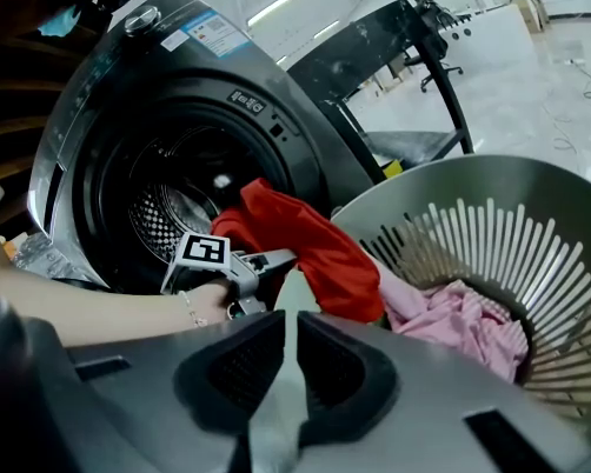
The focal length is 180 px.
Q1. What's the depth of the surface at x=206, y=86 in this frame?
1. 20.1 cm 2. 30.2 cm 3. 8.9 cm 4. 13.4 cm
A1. 1.

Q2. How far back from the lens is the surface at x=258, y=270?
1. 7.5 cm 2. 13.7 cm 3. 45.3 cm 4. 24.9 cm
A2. 4.

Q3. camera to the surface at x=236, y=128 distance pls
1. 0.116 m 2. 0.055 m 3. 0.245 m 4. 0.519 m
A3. 3.

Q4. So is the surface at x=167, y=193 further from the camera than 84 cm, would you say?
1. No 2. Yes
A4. 1.

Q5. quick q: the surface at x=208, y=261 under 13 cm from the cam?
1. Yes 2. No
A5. 2.

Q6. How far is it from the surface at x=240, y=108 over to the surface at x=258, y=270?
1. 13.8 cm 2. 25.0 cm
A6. 2.

